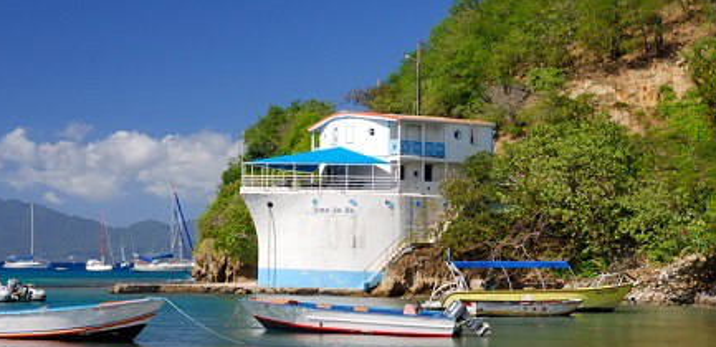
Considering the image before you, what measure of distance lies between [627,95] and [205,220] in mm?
29491

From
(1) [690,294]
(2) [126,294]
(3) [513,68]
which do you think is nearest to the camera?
(1) [690,294]

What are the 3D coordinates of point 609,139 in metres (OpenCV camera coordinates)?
(13.00, -1.75, 59.84)

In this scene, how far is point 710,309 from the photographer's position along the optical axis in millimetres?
48835

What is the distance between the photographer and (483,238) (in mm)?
56831

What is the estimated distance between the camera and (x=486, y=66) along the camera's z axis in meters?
80.3

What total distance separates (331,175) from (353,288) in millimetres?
6140

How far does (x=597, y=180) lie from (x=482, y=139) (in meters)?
9.15

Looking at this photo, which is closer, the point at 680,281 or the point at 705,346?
the point at 705,346

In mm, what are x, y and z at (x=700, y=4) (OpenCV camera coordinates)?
(23555, -11666, 79934)

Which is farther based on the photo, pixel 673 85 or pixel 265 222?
pixel 673 85

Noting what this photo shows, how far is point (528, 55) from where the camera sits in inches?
3099

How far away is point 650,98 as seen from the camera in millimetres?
73580

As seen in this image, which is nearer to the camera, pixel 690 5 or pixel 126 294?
pixel 126 294

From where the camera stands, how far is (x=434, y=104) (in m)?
78.6

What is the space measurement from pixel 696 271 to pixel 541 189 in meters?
8.33

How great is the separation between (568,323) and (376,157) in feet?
70.0

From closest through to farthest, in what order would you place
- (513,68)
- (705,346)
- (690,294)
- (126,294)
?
1. (705,346)
2. (690,294)
3. (126,294)
4. (513,68)

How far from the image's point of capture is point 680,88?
241 ft

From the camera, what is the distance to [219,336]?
124 feet

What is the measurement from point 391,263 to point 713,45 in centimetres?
2766

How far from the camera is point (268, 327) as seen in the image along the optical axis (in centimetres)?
3943

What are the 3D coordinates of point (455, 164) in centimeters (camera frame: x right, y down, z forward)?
(532, -49, 6282)
